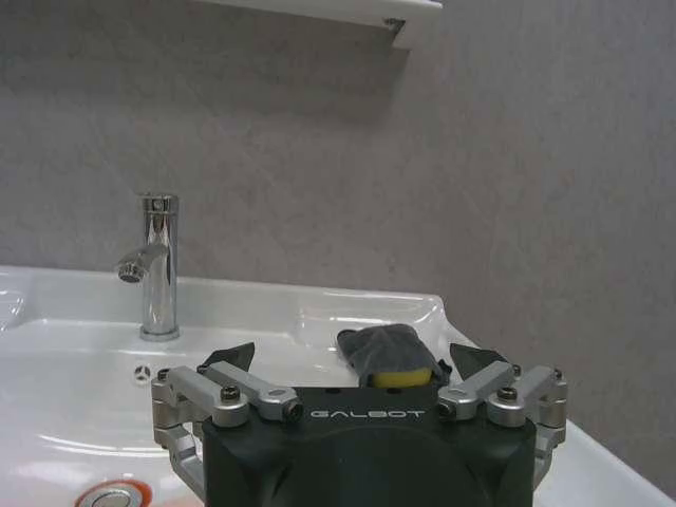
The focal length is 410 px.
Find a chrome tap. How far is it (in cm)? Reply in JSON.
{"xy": [161, 321], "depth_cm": 54.1}
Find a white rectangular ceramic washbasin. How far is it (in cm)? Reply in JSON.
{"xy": [76, 361], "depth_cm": 49.3}
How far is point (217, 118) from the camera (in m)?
0.588
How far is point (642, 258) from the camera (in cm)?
68.8
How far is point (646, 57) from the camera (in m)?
0.639
